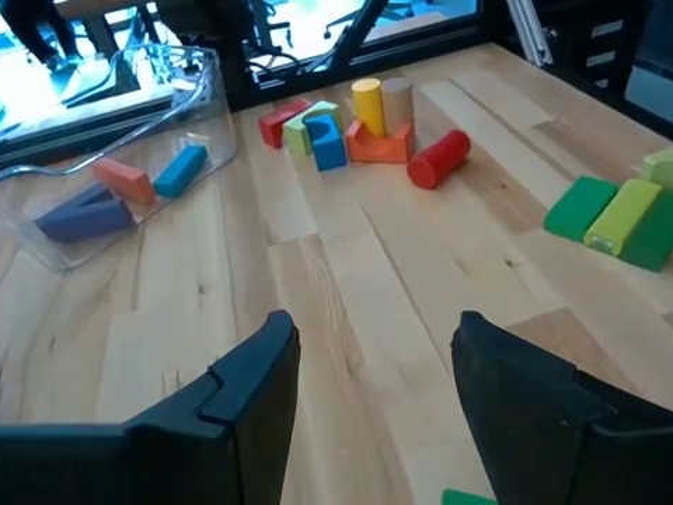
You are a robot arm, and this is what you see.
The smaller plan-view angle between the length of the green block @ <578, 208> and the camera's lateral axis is 45°.
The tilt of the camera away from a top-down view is 48°.
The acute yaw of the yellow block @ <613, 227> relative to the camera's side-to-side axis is 45°.
